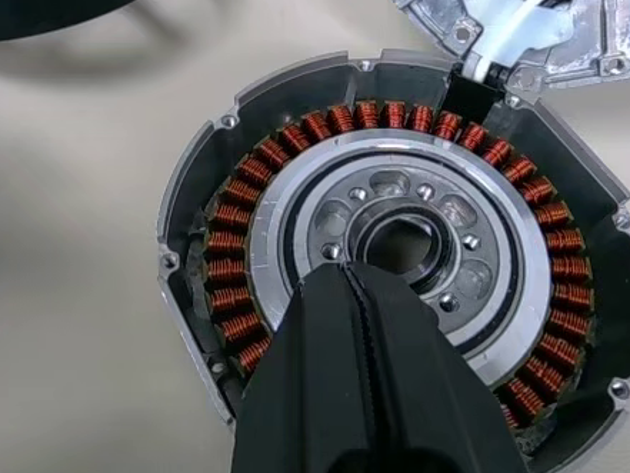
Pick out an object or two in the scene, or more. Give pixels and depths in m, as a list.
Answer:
- lid (627, 12): 0.116 m
- motor housing (253, 185): 0.119 m

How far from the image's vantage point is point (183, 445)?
0.382 feet

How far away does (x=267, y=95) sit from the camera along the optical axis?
0.120 metres

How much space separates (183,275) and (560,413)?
73 mm

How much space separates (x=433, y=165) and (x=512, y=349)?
0.131 feet

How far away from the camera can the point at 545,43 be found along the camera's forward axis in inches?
4.73

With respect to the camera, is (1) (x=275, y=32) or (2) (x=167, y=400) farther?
(1) (x=275, y=32)

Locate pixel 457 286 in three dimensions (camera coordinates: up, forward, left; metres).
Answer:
(-0.009, 0.110, -0.027)

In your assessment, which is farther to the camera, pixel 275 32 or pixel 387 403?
pixel 275 32

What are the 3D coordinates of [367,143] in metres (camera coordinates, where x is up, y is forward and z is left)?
(0.020, 0.122, -0.011)

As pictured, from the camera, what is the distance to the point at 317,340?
72 millimetres

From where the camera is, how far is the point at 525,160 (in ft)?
0.412

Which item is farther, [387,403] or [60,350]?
[60,350]

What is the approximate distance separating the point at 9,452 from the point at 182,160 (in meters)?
0.069

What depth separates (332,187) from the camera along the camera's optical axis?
0.381 ft

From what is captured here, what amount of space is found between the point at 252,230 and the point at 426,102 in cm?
5.3

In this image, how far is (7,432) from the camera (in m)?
0.113

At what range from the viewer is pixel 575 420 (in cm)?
10.2
